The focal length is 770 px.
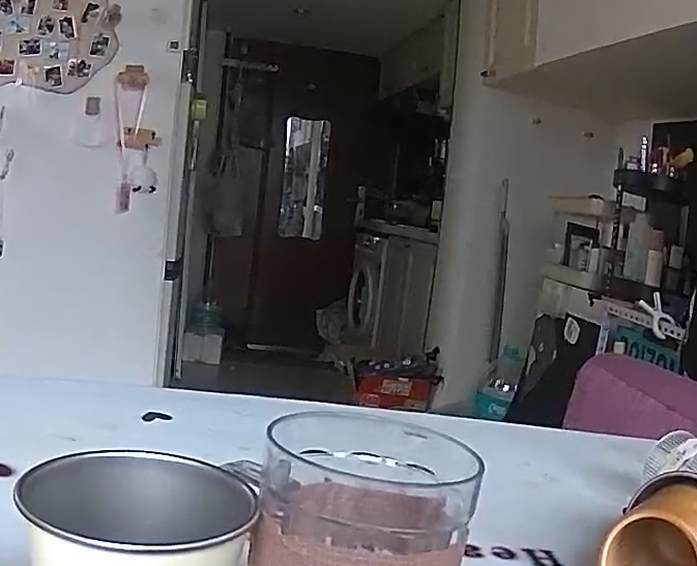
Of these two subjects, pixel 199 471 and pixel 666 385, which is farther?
pixel 666 385

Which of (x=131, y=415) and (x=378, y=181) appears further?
(x=378, y=181)

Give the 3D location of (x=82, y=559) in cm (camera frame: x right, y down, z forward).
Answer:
(-7.6, 7.8, 20.2)

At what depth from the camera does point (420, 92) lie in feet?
12.637

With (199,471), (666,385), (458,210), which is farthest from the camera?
(458,210)

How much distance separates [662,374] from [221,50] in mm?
3601

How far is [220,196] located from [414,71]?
4.263 ft

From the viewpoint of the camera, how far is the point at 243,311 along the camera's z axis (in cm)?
459.6

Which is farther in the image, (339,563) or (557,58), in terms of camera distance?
(557,58)

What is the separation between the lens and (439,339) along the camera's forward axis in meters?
2.861

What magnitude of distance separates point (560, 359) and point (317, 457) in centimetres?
194.0

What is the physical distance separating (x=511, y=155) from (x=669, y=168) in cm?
91.2

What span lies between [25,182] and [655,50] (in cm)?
195.1

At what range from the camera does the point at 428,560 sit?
0.229 metres

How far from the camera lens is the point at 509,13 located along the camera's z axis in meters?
2.391

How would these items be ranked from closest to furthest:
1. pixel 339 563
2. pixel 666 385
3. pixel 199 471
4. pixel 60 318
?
pixel 339 563 < pixel 199 471 < pixel 666 385 < pixel 60 318

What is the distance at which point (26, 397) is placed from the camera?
0.657 metres

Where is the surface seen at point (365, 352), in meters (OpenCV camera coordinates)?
(0.083, 0.348, 3.922)

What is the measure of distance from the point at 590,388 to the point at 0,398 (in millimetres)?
1050

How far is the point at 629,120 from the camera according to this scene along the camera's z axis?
2485 millimetres

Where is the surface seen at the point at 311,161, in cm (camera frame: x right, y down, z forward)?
(-20.3, -73.3, 464.3)

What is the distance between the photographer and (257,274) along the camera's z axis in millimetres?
4597

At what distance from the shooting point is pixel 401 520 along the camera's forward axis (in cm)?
22.4
